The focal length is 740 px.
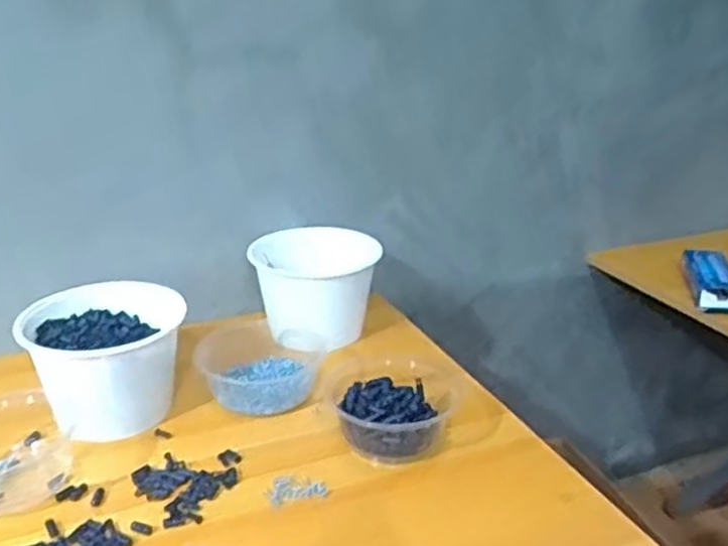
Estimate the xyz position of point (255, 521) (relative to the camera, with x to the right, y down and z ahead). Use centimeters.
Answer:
(-9.2, 20.9, 61.5)

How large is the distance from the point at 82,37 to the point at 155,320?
30.9 centimetres

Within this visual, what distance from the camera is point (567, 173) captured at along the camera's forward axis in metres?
1.032

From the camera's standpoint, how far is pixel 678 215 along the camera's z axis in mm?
1249

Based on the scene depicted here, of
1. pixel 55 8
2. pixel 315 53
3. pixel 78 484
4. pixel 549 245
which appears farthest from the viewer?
pixel 549 245

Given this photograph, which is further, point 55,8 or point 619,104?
point 619,104

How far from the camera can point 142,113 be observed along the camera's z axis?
2.682 feet

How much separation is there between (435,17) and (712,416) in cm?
75.1

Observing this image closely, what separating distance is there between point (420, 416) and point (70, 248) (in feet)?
1.498

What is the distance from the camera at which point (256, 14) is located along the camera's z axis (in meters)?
0.809

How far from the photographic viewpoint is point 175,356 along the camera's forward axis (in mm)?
749

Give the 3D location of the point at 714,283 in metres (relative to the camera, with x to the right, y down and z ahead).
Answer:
(0.423, 0.013, 0.907)

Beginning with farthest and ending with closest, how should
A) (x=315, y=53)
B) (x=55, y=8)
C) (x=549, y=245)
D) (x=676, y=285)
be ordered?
(x=549, y=245), (x=676, y=285), (x=315, y=53), (x=55, y=8)

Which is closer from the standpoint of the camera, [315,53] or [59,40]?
[59,40]

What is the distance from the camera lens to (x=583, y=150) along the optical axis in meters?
1.031

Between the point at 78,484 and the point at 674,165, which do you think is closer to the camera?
the point at 78,484

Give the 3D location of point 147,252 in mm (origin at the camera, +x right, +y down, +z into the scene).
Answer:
(-261, -25, 874)

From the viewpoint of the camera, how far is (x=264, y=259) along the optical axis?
0.864 metres

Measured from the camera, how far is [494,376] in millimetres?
1158

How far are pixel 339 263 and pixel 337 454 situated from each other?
26.0 centimetres

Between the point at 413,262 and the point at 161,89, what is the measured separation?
15.54 inches

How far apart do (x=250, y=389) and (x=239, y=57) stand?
370 mm

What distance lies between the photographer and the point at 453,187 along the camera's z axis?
988 mm
